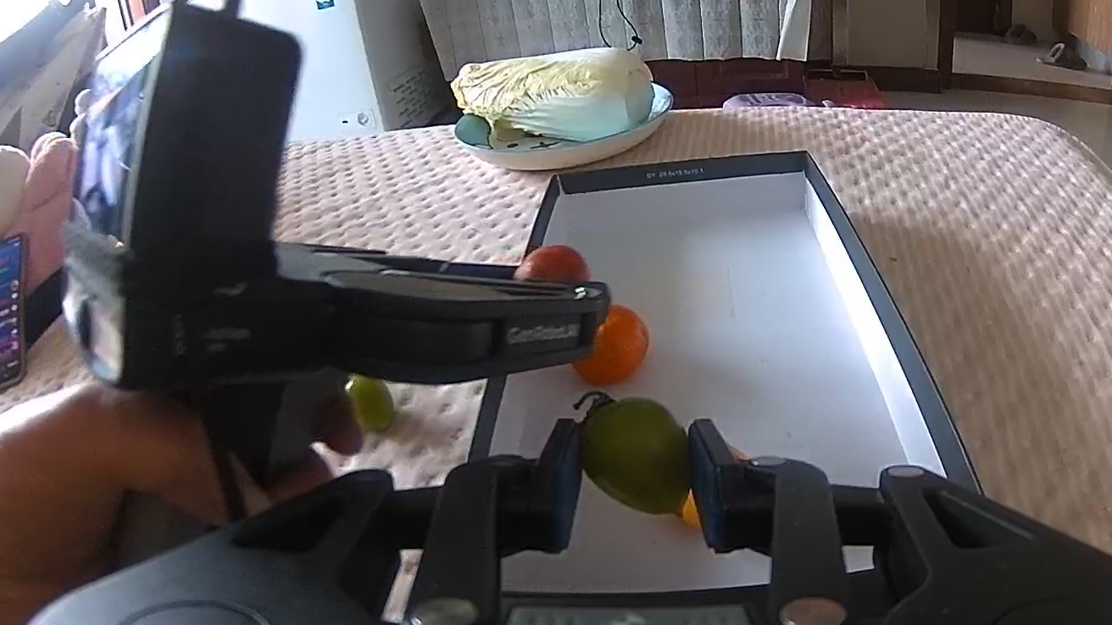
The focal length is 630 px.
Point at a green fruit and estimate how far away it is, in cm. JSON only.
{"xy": [636, 461], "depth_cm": 13.4}
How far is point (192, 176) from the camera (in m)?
0.096
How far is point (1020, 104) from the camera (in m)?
1.984
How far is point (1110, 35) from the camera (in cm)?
211.9
